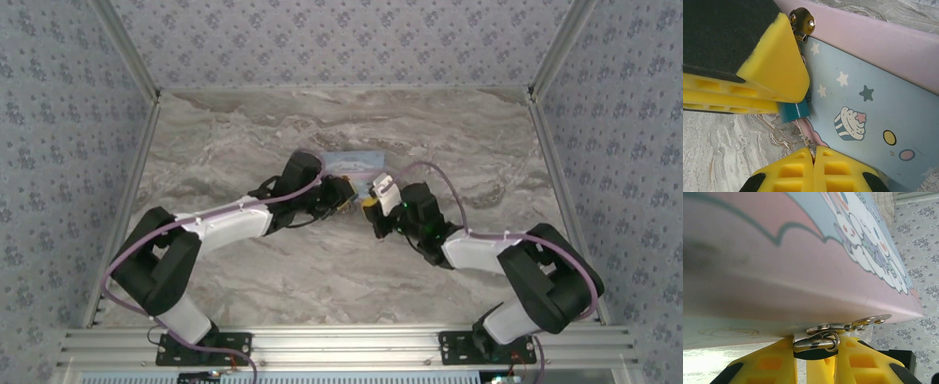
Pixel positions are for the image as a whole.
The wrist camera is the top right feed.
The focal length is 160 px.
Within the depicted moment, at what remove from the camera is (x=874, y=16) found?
1.128ft

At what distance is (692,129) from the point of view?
205 mm

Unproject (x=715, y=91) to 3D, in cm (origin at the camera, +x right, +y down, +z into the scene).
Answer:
(-3.5, -0.2, 5.6)

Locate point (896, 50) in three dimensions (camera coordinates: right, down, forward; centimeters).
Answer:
(3.1, -1.7, 5.7)

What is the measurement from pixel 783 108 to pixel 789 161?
2.7cm

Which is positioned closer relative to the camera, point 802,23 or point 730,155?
point 802,23

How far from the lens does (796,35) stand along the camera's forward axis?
8.6 cm

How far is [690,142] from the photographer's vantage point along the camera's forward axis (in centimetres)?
19.4

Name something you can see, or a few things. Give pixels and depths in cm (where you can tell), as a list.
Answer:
- tin (875,100)
- padlock (794,112): 8.5 cm

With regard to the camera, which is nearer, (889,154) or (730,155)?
(889,154)

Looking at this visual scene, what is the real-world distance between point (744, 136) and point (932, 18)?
40.7 cm

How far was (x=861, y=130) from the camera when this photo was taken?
7.5cm

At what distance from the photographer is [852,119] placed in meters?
0.077

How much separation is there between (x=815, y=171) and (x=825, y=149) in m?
0.023

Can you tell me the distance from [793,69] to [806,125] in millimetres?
43

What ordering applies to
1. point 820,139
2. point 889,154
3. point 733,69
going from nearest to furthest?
point 733,69
point 889,154
point 820,139

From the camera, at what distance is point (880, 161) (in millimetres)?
70

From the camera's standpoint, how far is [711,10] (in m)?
0.040
